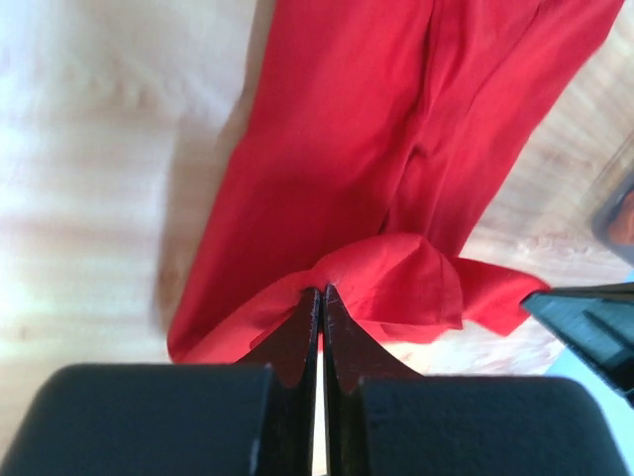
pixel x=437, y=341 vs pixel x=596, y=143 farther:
pixel x=437, y=341
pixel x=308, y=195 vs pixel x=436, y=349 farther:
pixel x=436, y=349
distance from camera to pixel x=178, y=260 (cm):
20.7
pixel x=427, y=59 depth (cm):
20.3
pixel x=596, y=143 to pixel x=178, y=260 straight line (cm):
38.5
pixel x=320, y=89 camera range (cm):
18.2
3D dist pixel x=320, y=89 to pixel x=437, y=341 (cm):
33.5
